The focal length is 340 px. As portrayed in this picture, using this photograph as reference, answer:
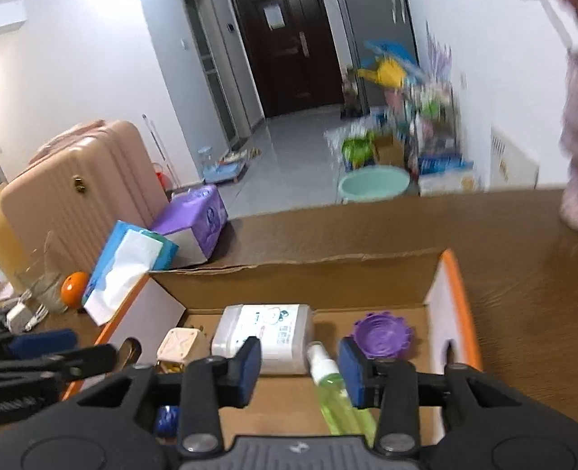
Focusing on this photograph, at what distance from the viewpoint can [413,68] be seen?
1.857m

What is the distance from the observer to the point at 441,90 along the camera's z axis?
1.583 m

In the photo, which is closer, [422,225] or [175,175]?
[422,225]

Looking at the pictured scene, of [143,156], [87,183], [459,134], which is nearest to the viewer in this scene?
[87,183]

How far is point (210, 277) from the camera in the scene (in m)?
0.352

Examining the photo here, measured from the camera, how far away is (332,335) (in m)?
0.315

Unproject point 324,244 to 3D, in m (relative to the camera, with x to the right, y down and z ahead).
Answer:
(0.048, 0.013, 0.450)

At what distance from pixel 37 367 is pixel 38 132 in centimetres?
378.0

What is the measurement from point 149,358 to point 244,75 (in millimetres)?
4499

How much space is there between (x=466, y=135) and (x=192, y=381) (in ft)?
6.051

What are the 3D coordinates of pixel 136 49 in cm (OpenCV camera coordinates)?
(-122.9, -151.8, 220.5)

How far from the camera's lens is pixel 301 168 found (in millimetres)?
2909

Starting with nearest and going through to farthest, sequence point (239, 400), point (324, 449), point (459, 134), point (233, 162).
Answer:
point (324, 449) < point (239, 400) < point (459, 134) < point (233, 162)

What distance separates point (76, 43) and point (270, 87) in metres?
2.765

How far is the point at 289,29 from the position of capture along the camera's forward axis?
3896 mm

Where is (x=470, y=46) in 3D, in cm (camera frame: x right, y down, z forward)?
(80.3, -88.1, 118.1)

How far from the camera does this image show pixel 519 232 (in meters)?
0.366

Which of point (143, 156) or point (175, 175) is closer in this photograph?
point (143, 156)

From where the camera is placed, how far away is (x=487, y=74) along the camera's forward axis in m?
1.083

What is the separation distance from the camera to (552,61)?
1.949 ft

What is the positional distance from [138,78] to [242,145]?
1704mm

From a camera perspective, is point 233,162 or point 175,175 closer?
point 175,175

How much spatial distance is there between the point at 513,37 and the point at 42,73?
3.626 m
